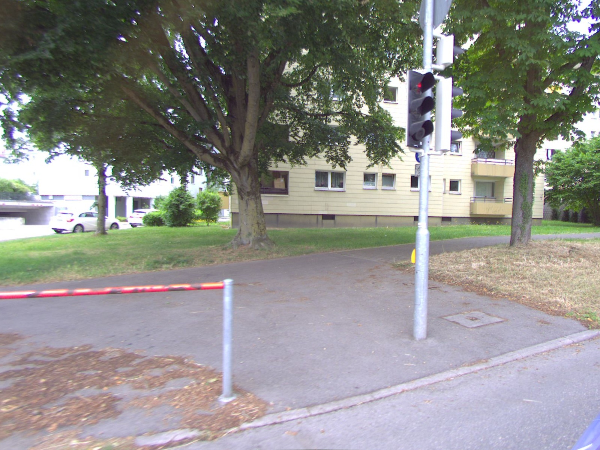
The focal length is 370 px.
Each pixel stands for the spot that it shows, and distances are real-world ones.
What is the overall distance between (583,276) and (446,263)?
8.73 feet

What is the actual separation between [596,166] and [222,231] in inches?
971

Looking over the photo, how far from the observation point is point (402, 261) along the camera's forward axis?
30.3 feet

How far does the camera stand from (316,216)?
72.6ft

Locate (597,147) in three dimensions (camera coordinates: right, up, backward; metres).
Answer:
(20.12, 5.06, -24.12)

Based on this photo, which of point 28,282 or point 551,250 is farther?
point 551,250

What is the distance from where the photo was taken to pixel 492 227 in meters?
21.1

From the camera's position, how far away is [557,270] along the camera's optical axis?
7.38 m

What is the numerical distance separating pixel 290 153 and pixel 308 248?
745 cm

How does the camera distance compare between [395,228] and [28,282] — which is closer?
[28,282]

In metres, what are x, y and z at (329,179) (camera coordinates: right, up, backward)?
(1.82, 2.66, -22.37)

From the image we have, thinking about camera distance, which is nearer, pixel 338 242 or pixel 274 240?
pixel 338 242

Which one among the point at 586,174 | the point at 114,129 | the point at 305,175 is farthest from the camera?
the point at 586,174

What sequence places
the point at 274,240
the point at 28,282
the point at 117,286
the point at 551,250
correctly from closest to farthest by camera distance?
1. the point at 117,286
2. the point at 28,282
3. the point at 551,250
4. the point at 274,240

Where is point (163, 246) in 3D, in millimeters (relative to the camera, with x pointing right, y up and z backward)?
(-4585, -680, -12838)

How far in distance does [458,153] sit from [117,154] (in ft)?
71.1

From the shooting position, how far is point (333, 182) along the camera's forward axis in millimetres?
22675

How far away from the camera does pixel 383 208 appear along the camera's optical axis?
22.9m

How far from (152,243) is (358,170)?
12.9 meters

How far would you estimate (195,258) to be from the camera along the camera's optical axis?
10221mm

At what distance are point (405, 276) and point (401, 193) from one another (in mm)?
16159

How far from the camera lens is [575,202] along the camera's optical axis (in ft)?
94.1

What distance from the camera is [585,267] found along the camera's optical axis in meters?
7.56
